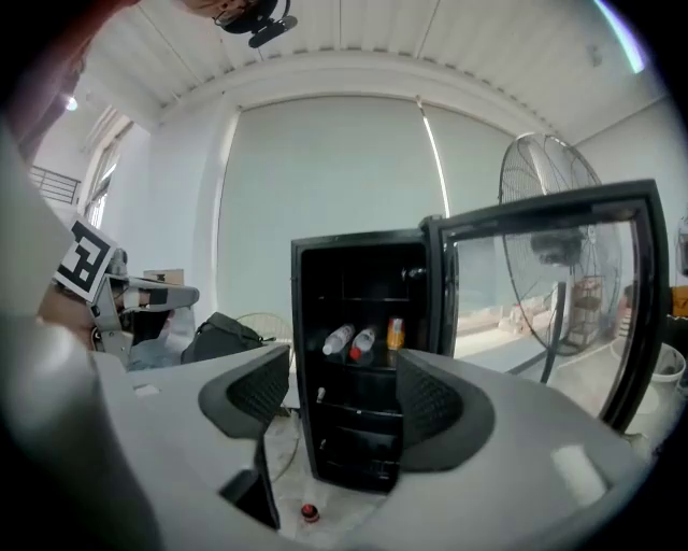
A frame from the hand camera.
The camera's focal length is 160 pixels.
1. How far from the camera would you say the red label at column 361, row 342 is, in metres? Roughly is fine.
0.58 m from the camera.
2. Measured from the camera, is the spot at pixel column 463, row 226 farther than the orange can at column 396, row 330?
No
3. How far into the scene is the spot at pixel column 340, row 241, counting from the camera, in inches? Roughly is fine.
Roughly 17 in from the viewpoint.
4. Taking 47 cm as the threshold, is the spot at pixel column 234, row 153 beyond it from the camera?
Yes
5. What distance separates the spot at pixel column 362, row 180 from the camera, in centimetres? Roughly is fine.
That's 113 cm.
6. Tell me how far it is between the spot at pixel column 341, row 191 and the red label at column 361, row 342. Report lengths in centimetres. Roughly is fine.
They're about 102 cm apart.
